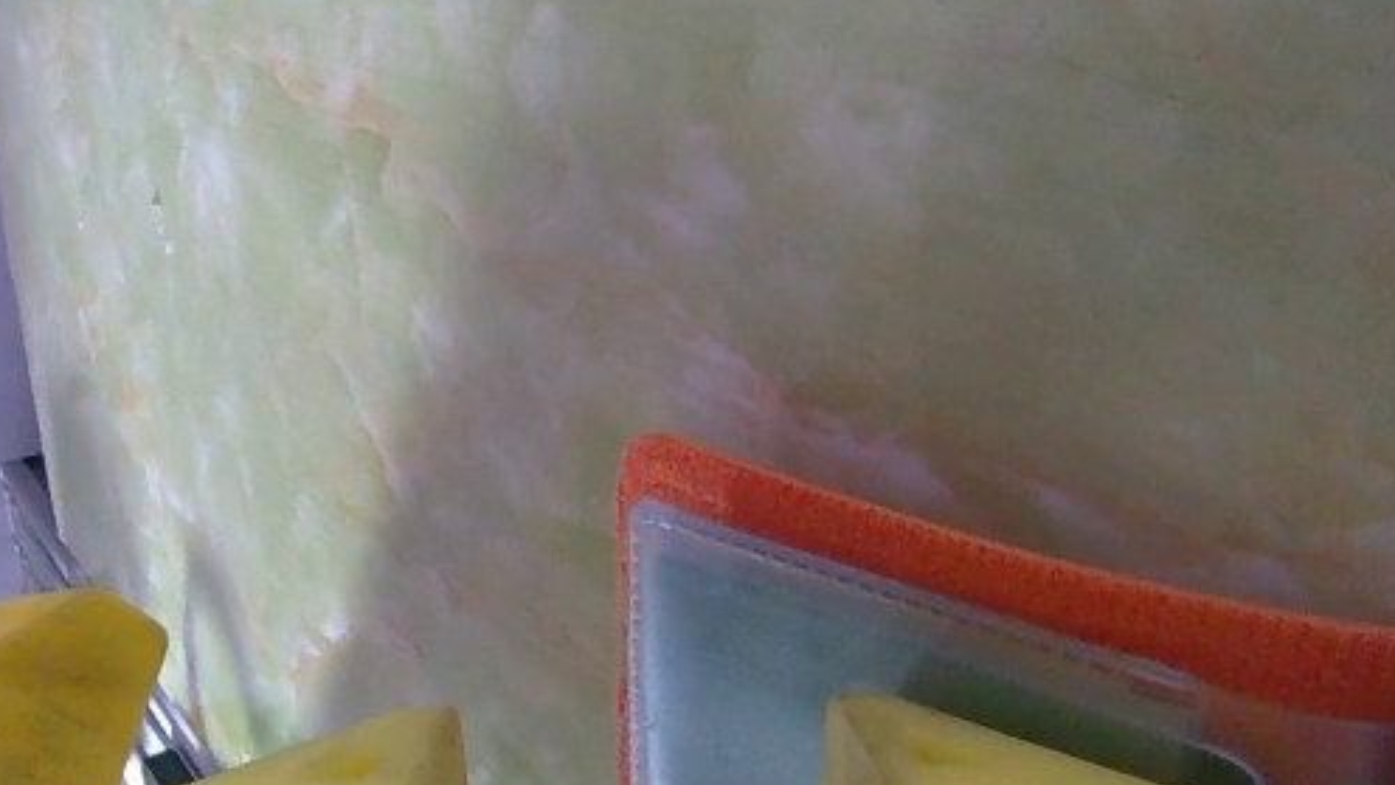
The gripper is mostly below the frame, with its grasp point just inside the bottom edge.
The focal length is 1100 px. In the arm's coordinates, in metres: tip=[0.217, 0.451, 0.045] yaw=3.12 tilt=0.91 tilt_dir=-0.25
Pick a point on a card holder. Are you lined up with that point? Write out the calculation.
Card holder: at (952, 620)
Spot straight below the gripper: (782, 682)
Gap right in the picture ≈ 0.016 m
Gap up in the picture ≈ 0.012 m
Picture right, in the arm's axes = (cos(yaw), sin(yaw)) = (cos(3.12), sin(3.12)) = (-1.000, 0.022)
Picture up, in the arm's axes = (-sin(yaw), cos(yaw)) = (-0.022, -1.000)
Move = gap right * picture right + gap up * picture up = 0.016 * (-1.000, 0.022) + 0.012 * (-0.022, -1.000) = (-0.016, -0.012) m
Target = tip + move = (0.217, 0.451) + (-0.016, -0.012) = (0.201, 0.439) m
Length of the move = sqrt((-0.016)^2 + (-0.012)^2) = 0.02000 m
Lined up (within 0.02 m)? 0.02000 >= 0.02, so no
